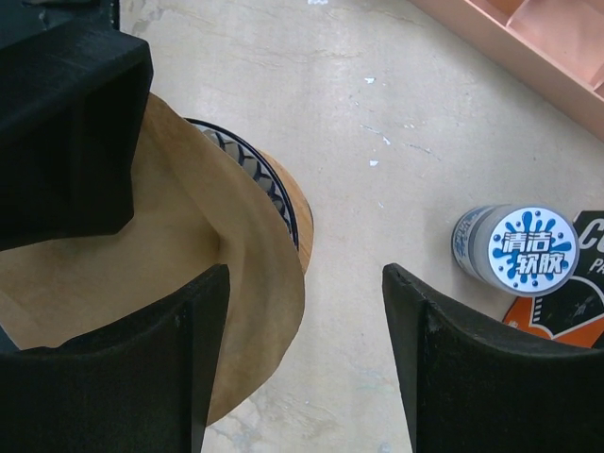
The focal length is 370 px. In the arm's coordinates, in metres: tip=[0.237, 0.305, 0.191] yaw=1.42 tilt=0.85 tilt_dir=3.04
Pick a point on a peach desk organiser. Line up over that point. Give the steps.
Peach desk organiser: pixel (548, 41)
Spot straight below the gripper: (318, 240)
Gap right in the image ≈ 0.180 m
Gap up in the image ≈ 0.156 m
Image right, in the arm's axes = (cos(yaw), sin(yaw)) = (cos(1.42), sin(1.42)) = (0.150, 0.989)
Image up, in the arm's axes = (-sin(yaw), cos(yaw)) = (-0.989, 0.150)
Move = gap right × image right + gap up × image up = 0.180 × (0.150, 0.989) + 0.156 × (-0.989, 0.150) = (-0.127, 0.201) m
New position = tip + move = (0.237, 0.305) + (-0.127, 0.201) = (0.110, 0.506) m
Length of the move = √((-0.127)² + 0.201²) = 0.238 m
Lined up before moving (within 0.02 m)? 0.238 ≥ 0.02, so no
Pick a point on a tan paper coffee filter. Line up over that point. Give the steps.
Tan paper coffee filter: pixel (41, 302)
Spot straight below the gripper: (318, 240)
Gap right in the image ≈ -0.091 m
Gap up in the image ≈ -0.007 m
Image right, in the arm's axes = (cos(yaw), sin(yaw)) = (cos(1.42), sin(1.42)) = (0.150, 0.989)
Image up, in the arm's axes = (-sin(yaw), cos(yaw)) = (-0.989, 0.150)
Move = gap right × image right + gap up × image up = -0.091 × (0.150, 0.989) + (-0.007) × (-0.989, 0.150) = (-0.007, -0.091) m
New position = tip + move = (0.237, 0.305) + (-0.007, -0.091) = (0.230, 0.214) m
Length of the move = √((-0.007)² + (-0.091)²) = 0.091 m
Lined up before moving (within 0.02 m)? 0.091 ≥ 0.02, so no
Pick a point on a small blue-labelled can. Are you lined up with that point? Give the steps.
Small blue-labelled can: pixel (519, 249)
Spot straight below the gripper: (318, 240)
Gap right in the image ≈ 0.140 m
Gap up in the image ≈ -0.001 m
Image right, in the arm's axes = (cos(yaw), sin(yaw)) = (cos(1.42), sin(1.42)) = (0.150, 0.989)
Image up, in the arm's axes = (-sin(yaw), cos(yaw)) = (-0.989, 0.150)
Move = gap right × image right + gap up × image up = 0.140 × (0.150, 0.989) + (-0.001) × (-0.989, 0.150) = (0.022, 0.138) m
New position = tip + move = (0.237, 0.305) + (0.022, 0.138) = (0.259, 0.443) m
Length of the move = √(0.022² + 0.138²) = 0.140 m
Lined up (within 0.02 m)? 0.140 ≥ 0.02, so no
